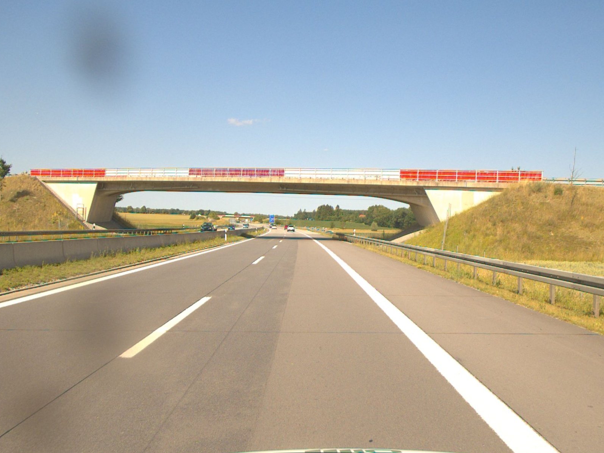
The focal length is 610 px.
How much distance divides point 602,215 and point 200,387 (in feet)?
156

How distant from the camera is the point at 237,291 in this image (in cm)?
1450

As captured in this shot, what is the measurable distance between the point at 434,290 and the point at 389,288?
3.85 feet

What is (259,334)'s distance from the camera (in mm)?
8775

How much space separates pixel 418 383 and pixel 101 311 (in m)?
6.84

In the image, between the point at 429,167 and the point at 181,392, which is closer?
the point at 181,392

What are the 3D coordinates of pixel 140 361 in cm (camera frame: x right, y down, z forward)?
(-184, 147, 702)

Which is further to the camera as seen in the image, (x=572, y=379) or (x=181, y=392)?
(x=572, y=379)

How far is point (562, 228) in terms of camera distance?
4612 cm

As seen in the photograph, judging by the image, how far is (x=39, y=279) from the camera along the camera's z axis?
1611cm

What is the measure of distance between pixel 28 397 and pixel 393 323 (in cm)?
573

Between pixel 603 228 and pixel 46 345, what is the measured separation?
45593 millimetres

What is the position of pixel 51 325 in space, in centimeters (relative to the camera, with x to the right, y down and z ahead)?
(-378, 143, 934)

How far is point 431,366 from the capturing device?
22.4 feet

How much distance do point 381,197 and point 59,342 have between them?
6249cm

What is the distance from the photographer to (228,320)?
993cm

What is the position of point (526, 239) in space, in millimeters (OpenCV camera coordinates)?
(16920, 901, 45526)

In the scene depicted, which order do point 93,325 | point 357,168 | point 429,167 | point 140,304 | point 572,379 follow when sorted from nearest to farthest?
point 572,379 < point 93,325 < point 140,304 < point 429,167 < point 357,168

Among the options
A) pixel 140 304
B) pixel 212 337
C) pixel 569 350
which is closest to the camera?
pixel 569 350

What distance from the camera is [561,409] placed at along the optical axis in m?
5.15

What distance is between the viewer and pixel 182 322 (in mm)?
9747

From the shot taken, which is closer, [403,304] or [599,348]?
[599,348]

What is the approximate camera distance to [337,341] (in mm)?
8187
